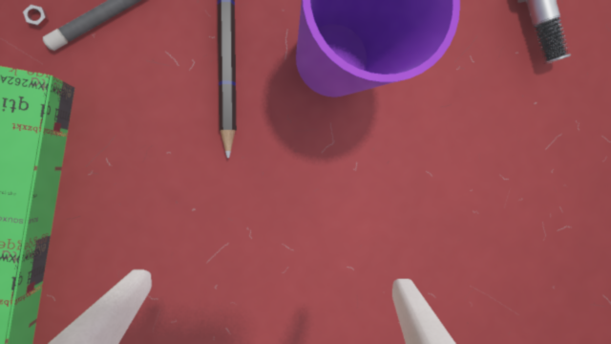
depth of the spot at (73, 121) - 22.9 cm
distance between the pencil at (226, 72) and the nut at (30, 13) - 11.0 cm
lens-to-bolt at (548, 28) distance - 25.8 cm
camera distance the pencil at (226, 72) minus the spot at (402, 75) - 6.7 cm
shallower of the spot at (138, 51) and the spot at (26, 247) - The spot at (26, 247)
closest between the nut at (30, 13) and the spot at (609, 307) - The nut at (30, 13)
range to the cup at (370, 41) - 24.3 cm
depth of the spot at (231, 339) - 24.3 cm
